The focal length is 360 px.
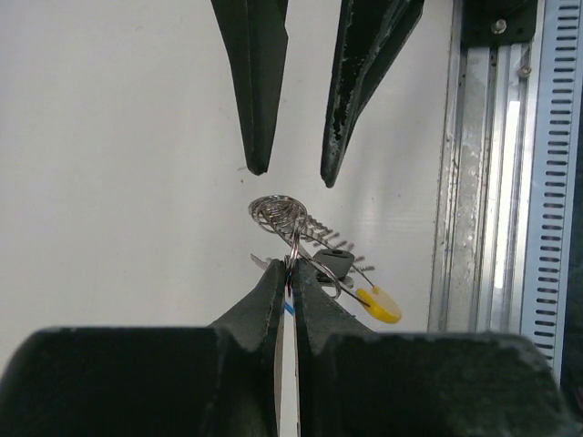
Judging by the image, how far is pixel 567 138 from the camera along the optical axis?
1.176ft

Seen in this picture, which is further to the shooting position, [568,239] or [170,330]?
[568,239]

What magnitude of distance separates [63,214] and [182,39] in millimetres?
307

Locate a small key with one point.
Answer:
(335, 264)

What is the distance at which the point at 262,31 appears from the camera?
0.348 ft

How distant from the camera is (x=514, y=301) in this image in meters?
0.365

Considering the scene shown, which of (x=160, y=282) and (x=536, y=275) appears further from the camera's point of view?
(x=160, y=282)

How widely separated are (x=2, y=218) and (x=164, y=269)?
30.7 cm

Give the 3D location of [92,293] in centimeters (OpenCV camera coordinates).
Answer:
(-28.4, 10.2, 50.4)

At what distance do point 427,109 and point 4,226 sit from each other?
0.638 meters

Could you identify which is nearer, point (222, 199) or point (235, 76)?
point (235, 76)

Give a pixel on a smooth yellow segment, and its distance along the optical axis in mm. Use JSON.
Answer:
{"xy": [378, 306], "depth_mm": 398}

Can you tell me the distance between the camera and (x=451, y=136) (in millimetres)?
388

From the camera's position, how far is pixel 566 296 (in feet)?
1.159

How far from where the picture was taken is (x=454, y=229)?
383mm

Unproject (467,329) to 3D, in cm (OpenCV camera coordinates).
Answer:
(18.6, 11.3, 37.5)

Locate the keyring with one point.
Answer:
(278, 213)

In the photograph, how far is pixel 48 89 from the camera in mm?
542

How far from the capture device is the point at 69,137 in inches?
20.76

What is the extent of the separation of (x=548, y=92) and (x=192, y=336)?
45.4 cm
